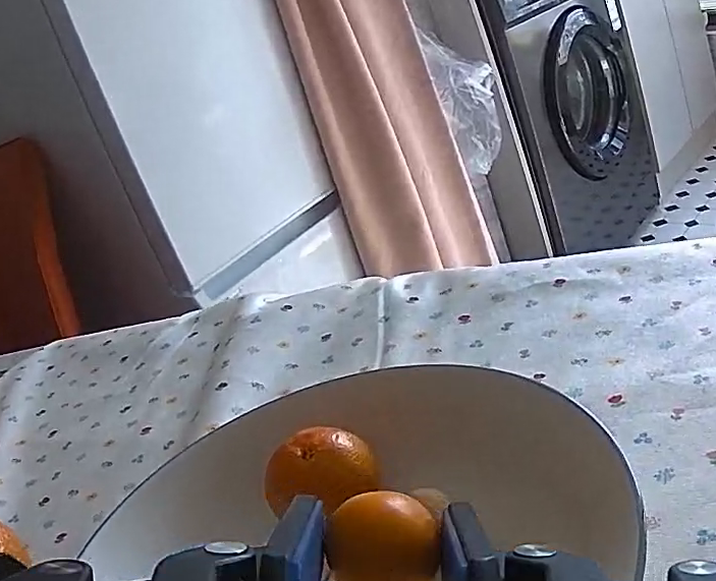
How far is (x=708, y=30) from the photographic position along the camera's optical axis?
2.323m

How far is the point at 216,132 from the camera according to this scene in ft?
3.531

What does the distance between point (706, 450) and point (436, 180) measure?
1073mm

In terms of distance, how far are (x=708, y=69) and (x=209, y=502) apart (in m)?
2.521

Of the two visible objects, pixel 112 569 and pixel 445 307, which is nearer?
pixel 112 569

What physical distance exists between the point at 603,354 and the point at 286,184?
0.891 metres

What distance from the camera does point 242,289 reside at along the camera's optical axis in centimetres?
109.4

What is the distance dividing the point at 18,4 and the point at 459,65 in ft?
2.628

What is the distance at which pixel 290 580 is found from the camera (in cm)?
9.9

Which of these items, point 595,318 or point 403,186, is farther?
point 403,186

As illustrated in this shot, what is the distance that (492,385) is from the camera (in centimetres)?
27.6

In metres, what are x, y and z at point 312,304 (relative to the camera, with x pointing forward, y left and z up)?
(0.482, 0.029, -0.009)

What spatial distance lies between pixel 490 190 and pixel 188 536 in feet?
4.574

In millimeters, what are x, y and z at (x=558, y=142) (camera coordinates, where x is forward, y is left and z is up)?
(1660, -451, 338)

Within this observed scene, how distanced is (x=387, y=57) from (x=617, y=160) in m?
0.875

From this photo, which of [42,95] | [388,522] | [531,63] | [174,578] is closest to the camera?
[174,578]

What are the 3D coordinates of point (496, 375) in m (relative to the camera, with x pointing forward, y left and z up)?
(0.277, -0.051, -0.031)

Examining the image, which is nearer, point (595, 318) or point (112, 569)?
point (112, 569)

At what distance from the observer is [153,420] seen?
0.422m

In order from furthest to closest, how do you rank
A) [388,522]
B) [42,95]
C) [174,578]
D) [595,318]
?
[42,95] → [595,318] → [388,522] → [174,578]

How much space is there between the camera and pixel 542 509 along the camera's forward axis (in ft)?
0.774

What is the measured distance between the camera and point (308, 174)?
1203 millimetres

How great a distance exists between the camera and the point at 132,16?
0.964 m
